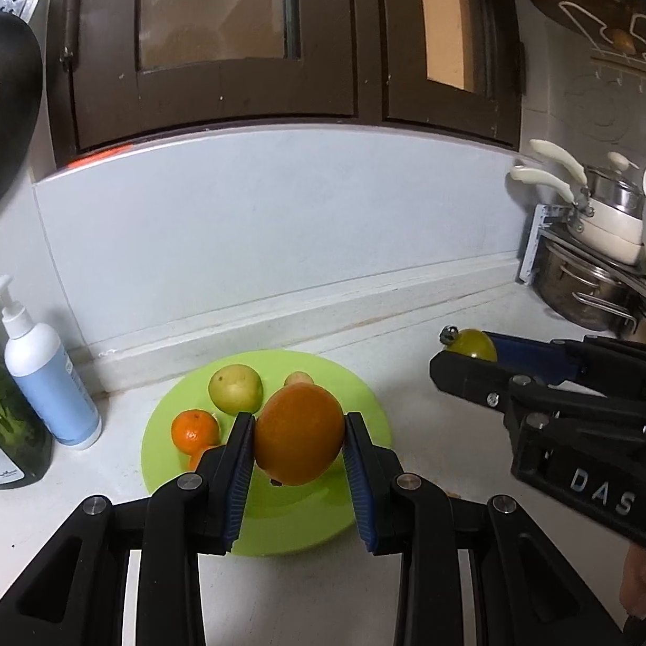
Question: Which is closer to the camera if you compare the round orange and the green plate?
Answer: round orange

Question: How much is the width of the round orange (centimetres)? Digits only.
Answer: 3.1

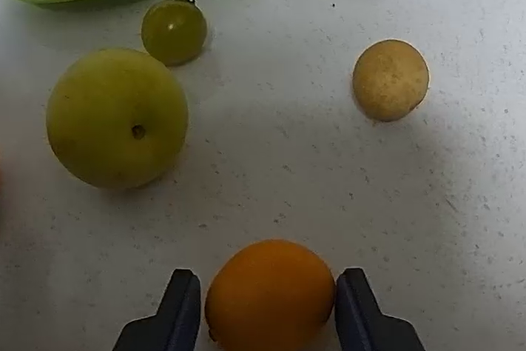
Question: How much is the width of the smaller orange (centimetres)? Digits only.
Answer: 3.5

